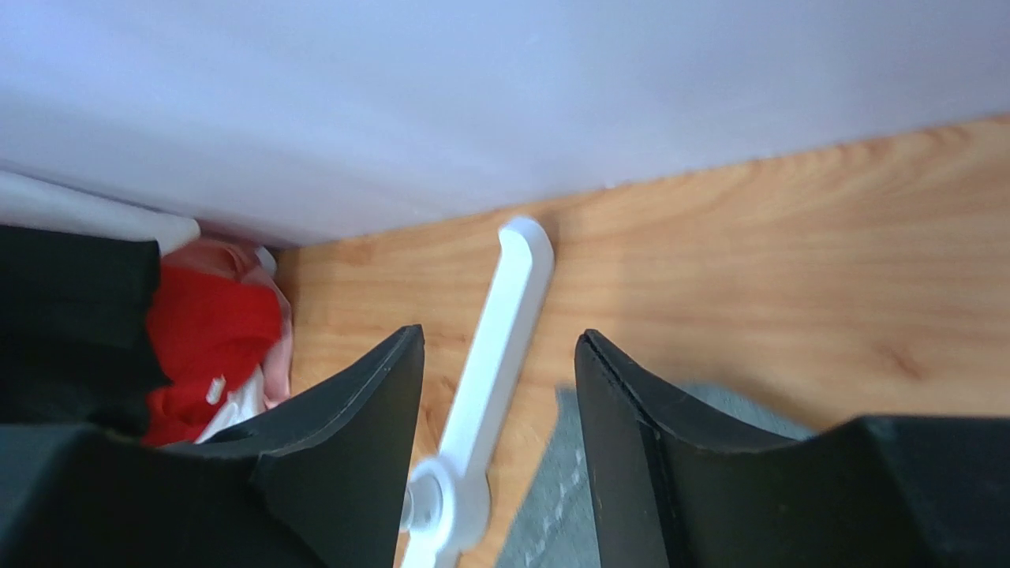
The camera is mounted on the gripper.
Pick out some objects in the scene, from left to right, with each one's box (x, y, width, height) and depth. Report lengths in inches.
- black fabric item: [0, 226, 169, 211]; 18.2 in
- red cloth: [143, 263, 139, 183]; 21.4 in
- red cloth: [162, 237, 132, 172]; 24.0 in
- white plastic bar: [440, 217, 114, 260]; 11.9 in
- gray cloth: [496, 384, 315, 184]; 10.7 in

